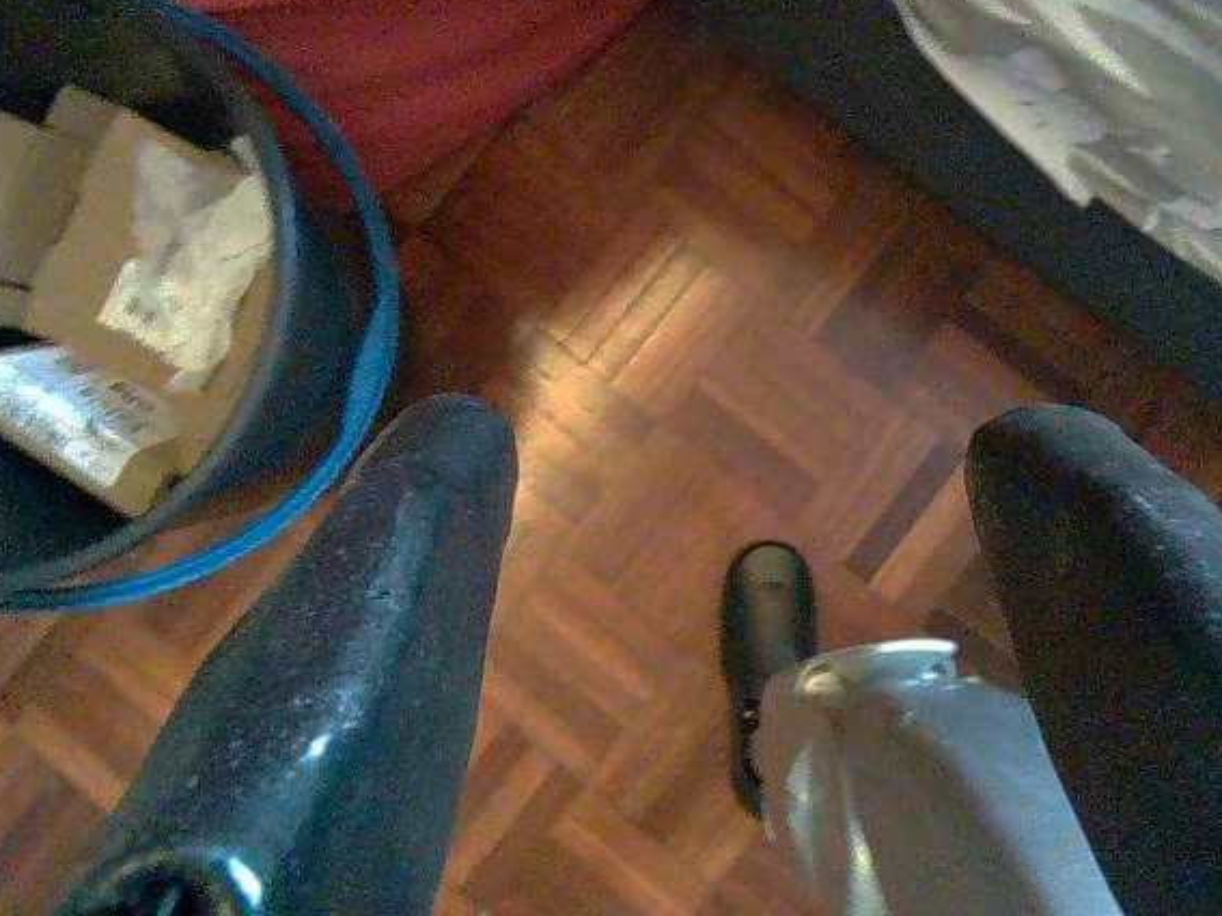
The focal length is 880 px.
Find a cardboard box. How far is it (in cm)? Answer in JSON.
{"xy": [78, 419], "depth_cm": 51.9}
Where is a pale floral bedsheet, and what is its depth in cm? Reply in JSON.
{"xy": [1156, 37], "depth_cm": 38.0}
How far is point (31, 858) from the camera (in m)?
0.666
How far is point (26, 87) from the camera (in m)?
0.478
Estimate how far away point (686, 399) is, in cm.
67.2
